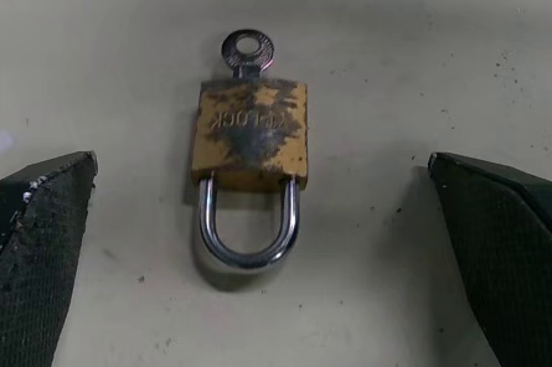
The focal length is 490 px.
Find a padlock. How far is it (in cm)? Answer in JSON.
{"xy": [249, 140], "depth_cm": 9.4}
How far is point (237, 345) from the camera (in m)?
0.089
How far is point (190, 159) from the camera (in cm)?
10.7
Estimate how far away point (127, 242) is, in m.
0.099
